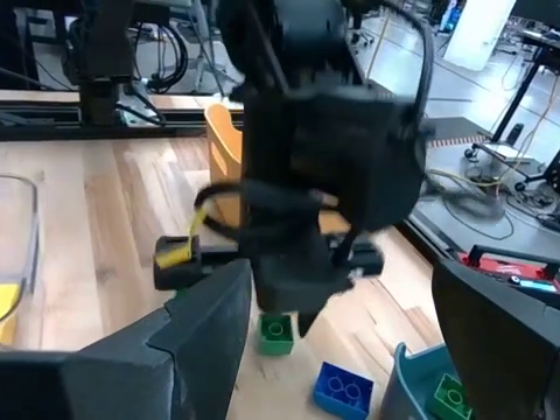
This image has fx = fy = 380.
What depth would a depth sensor at the camera report for the green block seen at column 274, row 333?
A. 358 mm
B. 566 mm
A. 358 mm
For this image, determine the depth of the spot at pixel column 559, row 127.
A. 2349 mm
B. 3465 mm
B. 3465 mm
camera to the spot at pixel column 383, row 36 distance pls
A. 5193 mm
B. 11769 mm
C. 17718 mm
D. 7818 mm
A. 5193 mm
Taking depth into account, what's the distance between the green block seen at column 274, row 333 and the spot at pixel column 298, row 296?
A. 153 mm
B. 291 mm
A. 153 mm
Need the farther of the spot at pixel column 326, row 27 and the spot at pixel column 50, row 239 from the camera.
A. the spot at pixel column 326, row 27
B. the spot at pixel column 50, row 239
B. the spot at pixel column 50, row 239
